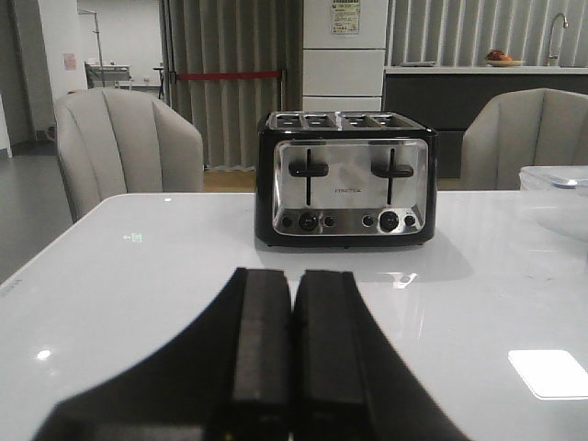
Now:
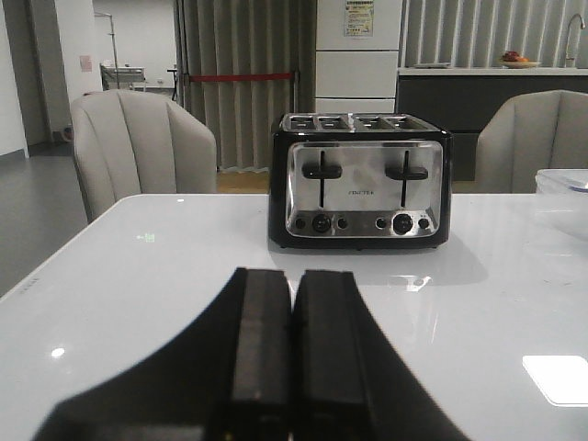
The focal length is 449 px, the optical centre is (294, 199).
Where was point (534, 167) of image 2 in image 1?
[518, 165]
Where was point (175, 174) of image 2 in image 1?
[161, 173]
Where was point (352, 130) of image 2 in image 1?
[339, 128]
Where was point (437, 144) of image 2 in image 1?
[422, 142]
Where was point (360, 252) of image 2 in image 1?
[347, 249]
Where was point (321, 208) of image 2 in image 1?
[307, 206]
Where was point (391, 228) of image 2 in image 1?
[378, 225]
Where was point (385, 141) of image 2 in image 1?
[371, 139]
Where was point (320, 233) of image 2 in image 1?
[307, 231]
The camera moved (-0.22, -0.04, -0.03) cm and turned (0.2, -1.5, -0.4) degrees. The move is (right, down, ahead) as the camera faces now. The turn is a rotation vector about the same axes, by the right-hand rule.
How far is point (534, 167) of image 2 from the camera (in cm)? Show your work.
Match in image 1: (518, 165)
Lens distortion: small
Without the rotation = (518, 165) rotated by (-0.2, 1.5, 0.4) degrees = (533, 168)
Parallax in x = 533 - 534 = -1 px, too small to triangulate
Depth by eye: about 164.3 cm
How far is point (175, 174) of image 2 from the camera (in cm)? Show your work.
Match in image 1: (161, 173)
Lens distortion: small
Without the rotation = (161, 173) rotated by (-0.2, 1.5, 0.4) degrees = (174, 174)
Parallax in x = 174 - 175 = -1 px, too small to triangulate
Depth by eye: about 164.6 cm
